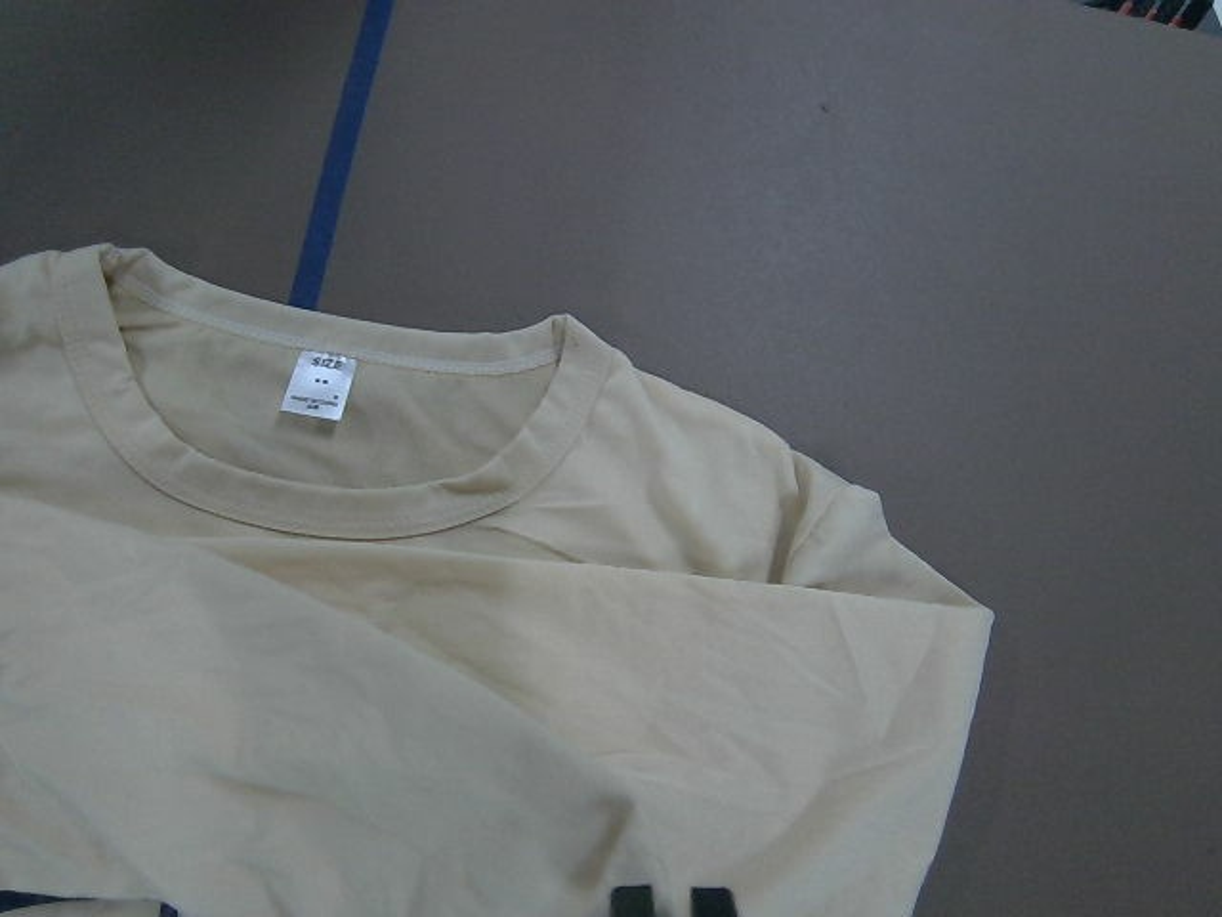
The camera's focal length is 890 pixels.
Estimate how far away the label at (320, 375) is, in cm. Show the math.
Actual size ≈ 2.5 cm
Opposite edges: (309, 416), (328, 352)
Apparent size = √((328 − 309)² + (416 − 352)²) = 67 px
Distance from the camera = focal length × actual size ÷ apparent size = 890 × 2.5 ÷ 67 = 33.2 cm
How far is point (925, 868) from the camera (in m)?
0.300
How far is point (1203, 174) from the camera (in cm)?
38.2
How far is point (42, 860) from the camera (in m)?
0.254
